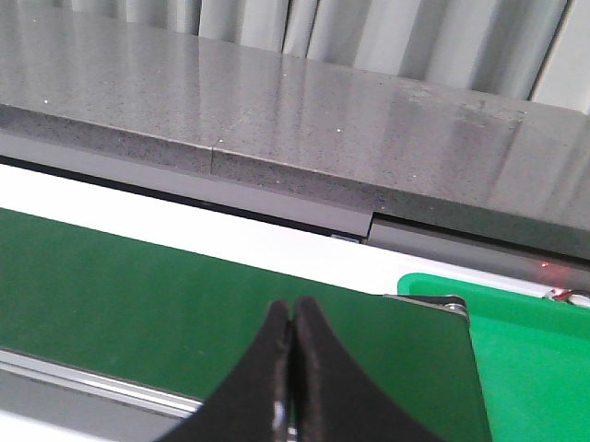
Query: Check if the spot at (273, 398) is closer to camera than the green tray seen at (525, 360).
Result: yes
Query: Tell me by how much the spot at (507, 226) is farther from the camera than the spot at (21, 307). Use a full sentence.
Result: The extra depth of the spot at (507, 226) over the spot at (21, 307) is 7.6 inches.
Query: Estimate the camera's range to the spot at (439, 143). Use a full sentence.
Result: The camera sees the spot at (439, 143) at a depth of 26.6 inches.
Query: quick check: the spot at (360, 280) or the spot at (465, 164) closer to cam? Use a full sentence.
Result: Of the spot at (360, 280) and the spot at (465, 164), the lower depth value goes to the spot at (360, 280).
Query: Now find how far the spot at (21, 307) is from the green tray seen at (525, 360). Use a full sentence.
Result: The spot at (21, 307) lies at a distance from the green tray seen at (525, 360) of about 17.7 inches.
Query: What is the distance between the camera and the spot at (7, 300)? Use a full sentence.
Result: The camera's distance to the spot at (7, 300) comes out to 13.5 inches.
Query: Please determine how far apart the spot at (273, 398) and the spot at (439, 143) are. Use a full sentence.
Result: The distance from the spot at (273, 398) to the spot at (439, 143) is 25.8 inches.
